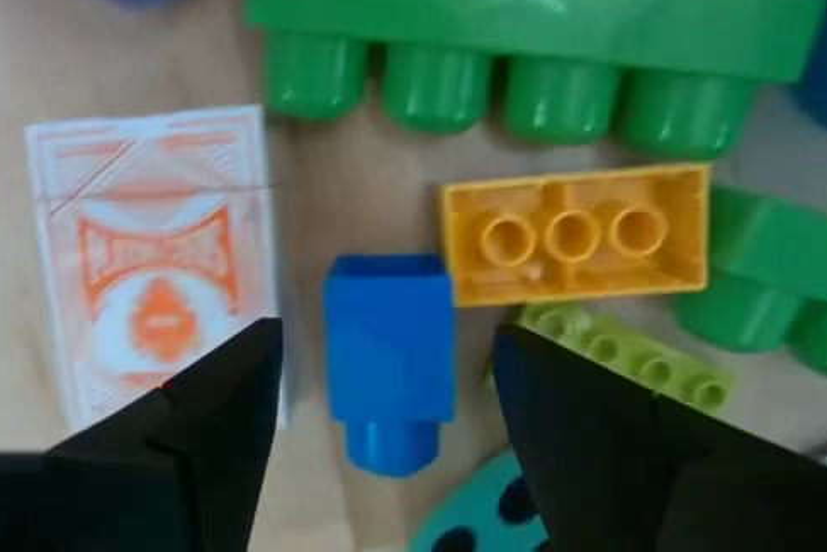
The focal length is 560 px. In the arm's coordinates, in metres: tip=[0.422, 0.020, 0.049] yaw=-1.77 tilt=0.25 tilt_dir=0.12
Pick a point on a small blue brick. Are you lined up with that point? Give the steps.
Small blue brick: pixel (391, 359)
Where the gripper would land: (389, 310)
Offset right in the image: about 0.001 m
Offset up in the image: about -0.013 m
Image right, in the arm's axes = (cos(yaw), sin(yaw)) = (cos(-1.77), sin(-1.77)) = (-0.198, -0.980)
Image up, in the arm's axes = (-sin(yaw), cos(yaw)) = (0.980, -0.198)
Move = offset right * image right + offset up * image up = 0.001 * (-0.198, -0.980) + (-0.013) * (0.980, -0.198) = (-0.013, 0.002) m
Goal = tip + move = (0.422, 0.020) + (-0.013, 0.002) = (0.409, 0.022) m
Distance to move = sqrt((-0.013)^2 + 0.002^2) = 0.013 m
Lined up (within 0.02 m)? 0.013 < 0.02, so yes
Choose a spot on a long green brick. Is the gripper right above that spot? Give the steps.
Long green brick: pixel (532, 43)
Where the gripper would land: (389, 310)
Offset right in the image: about 0.032 m
Offset up in the image: about 0.064 m
Image right, in the arm's axes = (cos(yaw), sin(yaw)) = (cos(-1.77), sin(-1.77)) = (-0.198, -0.980)
Image up, in the arm's axes = (-sin(yaw), cos(yaw)) = (0.980, -0.198)
Move = offset right * image right + offset up * image up = 0.032 * (-0.198, -0.980) + 0.064 * (0.980, -0.198) = (0.056, -0.044) m
Goal = tip + move = (0.422, 0.020) + (0.056, -0.044) = (0.478, -0.024) m
Distance to move = sqrt(0.056^2 + (-0.044)^2) = 0.071 m
Lined up (within 0.02 m)? 0.071 >= 0.02, so no
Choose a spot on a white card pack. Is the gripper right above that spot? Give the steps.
White card pack: pixel (158, 272)
Where the gripper would land: (389, 310)
Offset right in the image: about -0.064 m
Offset up in the image: about 0.007 m
Image right, in the arm's axes = (cos(yaw), sin(yaw)) = (cos(-1.77), sin(-1.77)) = (-0.198, -0.980)
Image up, in the arm's axes = (-sin(yaw), cos(yaw)) = (0.980, -0.198)
Move = offset right * image right + offset up * image up = -0.064 * (-0.198, -0.980) + 0.007 * (0.980, -0.198) = (0.020, 0.061) m
Goal = tip + move = (0.422, 0.020) + (0.020, 0.061) = (0.442, 0.081) m
Distance to move = sqrt(0.020^2 + 0.061^2) = 0.064 m
Lined up (within 0.02 m)? 0.064 >= 0.02, so no
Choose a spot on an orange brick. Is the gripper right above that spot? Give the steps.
Orange brick: pixel (574, 235)
Where the gripper would land: (389, 310)
Offset right in the image: about 0.047 m
Offset up in the image: about 0.018 m
Image right, in the arm's axes = (cos(yaw), sin(yaw)) = (cos(-1.77), sin(-1.77)) = (-0.198, -0.980)
Image up, in the arm's axes = (-sin(yaw), cos(yaw)) = (0.980, -0.198)
Move = offset right * image right + offset up * image up = 0.047 * (-0.198, -0.980) + 0.018 * (0.980, -0.198) = (0.008, -0.050) m
Goal = tip + move = (0.422, 0.020) + (0.008, -0.050) = (0.430, -0.030) m
Distance to move = sqrt(0.008^2 + (-0.050)^2) = 0.051 m
Lined up (within 0.02 m)? 0.051 >= 0.02, so no
